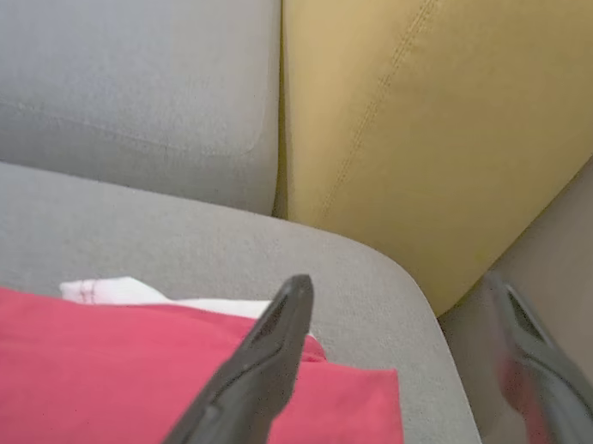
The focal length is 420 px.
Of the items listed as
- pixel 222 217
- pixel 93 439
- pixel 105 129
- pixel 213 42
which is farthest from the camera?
pixel 213 42

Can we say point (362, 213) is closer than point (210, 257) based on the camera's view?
No

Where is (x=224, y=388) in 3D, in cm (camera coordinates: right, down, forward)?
(-1.3, 3.0, 7.7)

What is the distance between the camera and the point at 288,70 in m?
0.716

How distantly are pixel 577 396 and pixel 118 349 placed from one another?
7.23 inches

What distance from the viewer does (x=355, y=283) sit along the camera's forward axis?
1.243ft

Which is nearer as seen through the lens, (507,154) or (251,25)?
(507,154)

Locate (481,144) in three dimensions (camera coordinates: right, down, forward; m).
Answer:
(0.195, -0.084, 0.426)

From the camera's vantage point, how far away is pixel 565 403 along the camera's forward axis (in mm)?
61

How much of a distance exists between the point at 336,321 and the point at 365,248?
129 millimetres

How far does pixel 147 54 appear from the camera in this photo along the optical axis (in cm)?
55.8

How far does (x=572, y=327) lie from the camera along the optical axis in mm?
459

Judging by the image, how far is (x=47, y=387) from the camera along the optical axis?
0.172 meters

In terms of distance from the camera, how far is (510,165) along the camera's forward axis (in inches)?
17.44

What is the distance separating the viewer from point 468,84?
1.273 feet

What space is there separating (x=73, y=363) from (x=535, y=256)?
0.530 meters

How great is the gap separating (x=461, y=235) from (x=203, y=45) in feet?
1.436

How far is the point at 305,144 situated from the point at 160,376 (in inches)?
15.65

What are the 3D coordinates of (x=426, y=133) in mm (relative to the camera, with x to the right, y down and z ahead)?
(132, -92, 422)

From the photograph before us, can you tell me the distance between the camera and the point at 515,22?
13.94 inches

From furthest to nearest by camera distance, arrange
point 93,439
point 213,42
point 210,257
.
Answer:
point 213,42 → point 210,257 → point 93,439

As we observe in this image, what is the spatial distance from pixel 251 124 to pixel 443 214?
0.263 m
